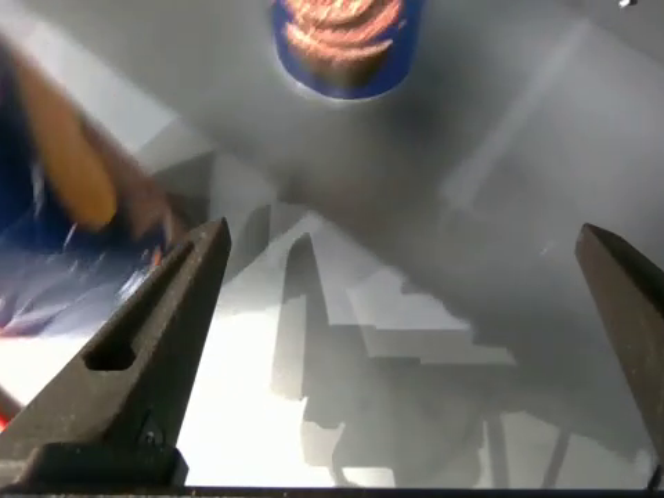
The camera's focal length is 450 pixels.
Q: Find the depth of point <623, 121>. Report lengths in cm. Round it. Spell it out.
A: Twenty-one centimetres.
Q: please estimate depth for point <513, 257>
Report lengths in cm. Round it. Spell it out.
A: Twenty centimetres.
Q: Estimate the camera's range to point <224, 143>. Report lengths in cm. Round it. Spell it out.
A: Twenty-two centimetres.
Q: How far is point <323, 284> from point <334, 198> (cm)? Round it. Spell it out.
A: Four centimetres.
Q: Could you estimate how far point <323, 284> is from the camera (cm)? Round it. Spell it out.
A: Nineteen centimetres.
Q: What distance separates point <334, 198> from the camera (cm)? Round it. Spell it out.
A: Twenty-one centimetres.
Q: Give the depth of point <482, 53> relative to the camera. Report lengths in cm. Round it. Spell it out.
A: Twenty-two centimetres.
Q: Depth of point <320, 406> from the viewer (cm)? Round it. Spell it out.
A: Eighteen centimetres.
